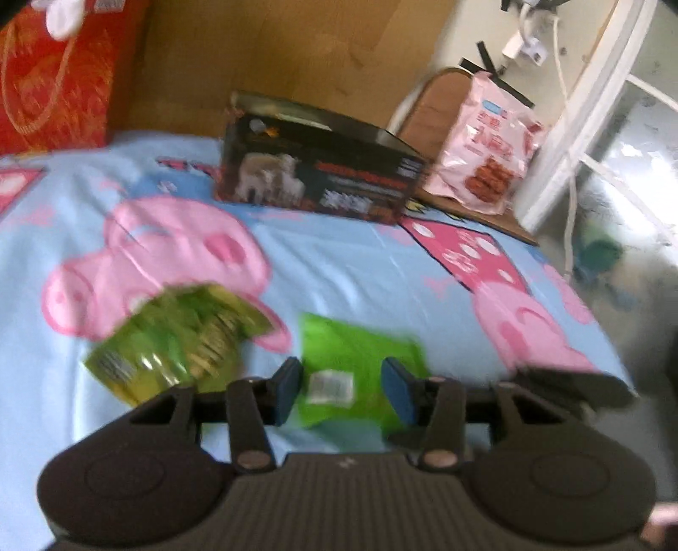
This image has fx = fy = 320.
3D distance between the point at (342, 365) and the point at (297, 228): 148 millimetres
3D distance between the point at (185, 256) and the point at (554, 355): 357 millimetres
3D distance between the point at (499, 226) and the point at (430, 81): 276 millimetres
the point at (499, 226) z-depth: 498 millimetres
deeper object, the point at (554, 355) vs the point at (430, 81): the point at (430, 81)
farther from lens, the point at (499, 246) or the point at (297, 228): the point at (499, 246)
the point at (185, 256) depth: 188 millimetres
